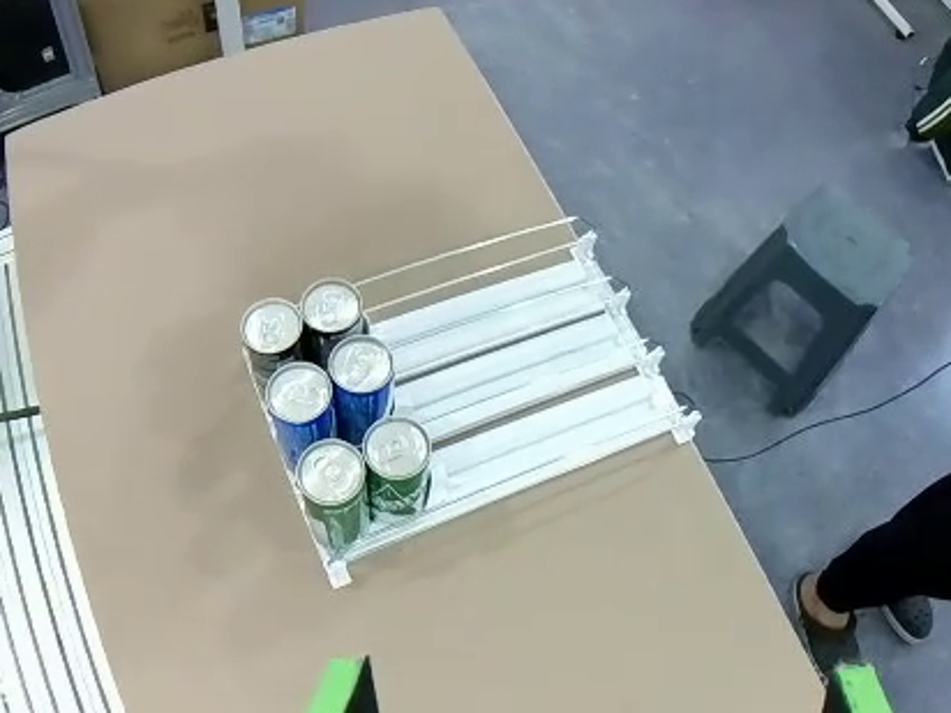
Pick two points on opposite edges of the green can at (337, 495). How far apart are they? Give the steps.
Real size ≈ 4.7 cm
Opposite edges: (305, 503), (366, 488)
Size in pixels = √((366 − 305)² + (503 − 488)²) = 63 px
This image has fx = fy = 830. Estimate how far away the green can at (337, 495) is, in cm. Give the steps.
Depth = focal length × real size ÷ size in pixels = 830 × 4.7 ÷ 63 = 61.9 cm
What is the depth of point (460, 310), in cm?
82.5
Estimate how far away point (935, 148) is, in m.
2.310
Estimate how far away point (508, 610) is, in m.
0.730
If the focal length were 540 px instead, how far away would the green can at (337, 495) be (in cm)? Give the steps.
Depth = focal length × real size ÷ size in pixels = 540 × 4.7 ÷ 63 = 40.3 cm
